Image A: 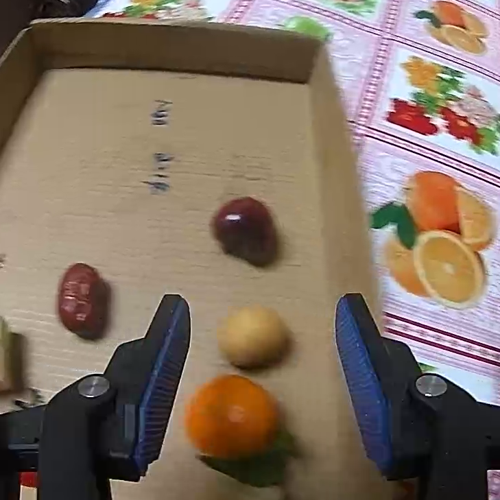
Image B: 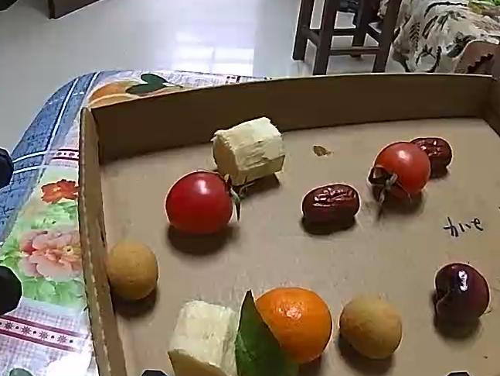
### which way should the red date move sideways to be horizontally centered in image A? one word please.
right

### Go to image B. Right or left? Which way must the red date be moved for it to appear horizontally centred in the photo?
left

